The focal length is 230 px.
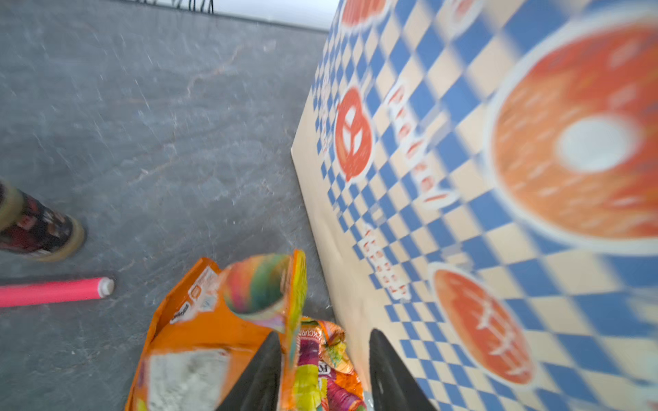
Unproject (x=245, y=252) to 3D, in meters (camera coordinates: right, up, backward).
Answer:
(-0.089, -0.045, -0.251)

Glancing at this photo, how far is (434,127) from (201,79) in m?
0.34

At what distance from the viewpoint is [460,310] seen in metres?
0.10

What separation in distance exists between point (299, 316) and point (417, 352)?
0.09 metres

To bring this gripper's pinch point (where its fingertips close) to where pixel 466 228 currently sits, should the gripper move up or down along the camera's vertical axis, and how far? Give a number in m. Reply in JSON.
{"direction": "up", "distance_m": 0.043}

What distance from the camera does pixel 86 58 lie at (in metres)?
0.28

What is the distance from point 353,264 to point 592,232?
0.14 m

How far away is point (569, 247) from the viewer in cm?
6.5

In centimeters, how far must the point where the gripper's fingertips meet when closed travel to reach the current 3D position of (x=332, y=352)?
15.3

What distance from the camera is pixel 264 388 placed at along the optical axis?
69 millimetres

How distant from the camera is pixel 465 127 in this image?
0.08 m

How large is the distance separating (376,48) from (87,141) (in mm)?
303

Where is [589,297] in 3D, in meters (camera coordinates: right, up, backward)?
(0.074, -0.023, -0.064)

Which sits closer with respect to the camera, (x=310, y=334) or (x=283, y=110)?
(x=310, y=334)

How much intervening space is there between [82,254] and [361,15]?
0.28 meters

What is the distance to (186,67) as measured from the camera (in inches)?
12.54

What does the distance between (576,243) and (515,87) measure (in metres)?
0.04

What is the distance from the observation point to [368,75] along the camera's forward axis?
0.409 ft

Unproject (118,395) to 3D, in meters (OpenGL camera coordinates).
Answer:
(-0.163, -0.136, -0.179)

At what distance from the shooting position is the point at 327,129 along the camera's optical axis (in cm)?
18.5

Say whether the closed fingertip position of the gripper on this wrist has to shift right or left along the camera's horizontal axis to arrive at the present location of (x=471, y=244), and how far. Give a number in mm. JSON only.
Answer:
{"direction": "right", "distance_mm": 59}

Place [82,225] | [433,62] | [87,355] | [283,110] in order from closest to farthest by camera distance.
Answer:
[433,62] → [87,355] → [82,225] → [283,110]

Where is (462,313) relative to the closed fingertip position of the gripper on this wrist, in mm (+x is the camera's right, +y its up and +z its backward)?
(63, 6, -11)

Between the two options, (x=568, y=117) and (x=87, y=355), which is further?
(x=87, y=355)

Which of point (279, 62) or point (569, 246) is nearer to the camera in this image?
point (569, 246)

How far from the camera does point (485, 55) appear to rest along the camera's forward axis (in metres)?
0.07

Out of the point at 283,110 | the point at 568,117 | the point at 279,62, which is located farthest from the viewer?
the point at 279,62
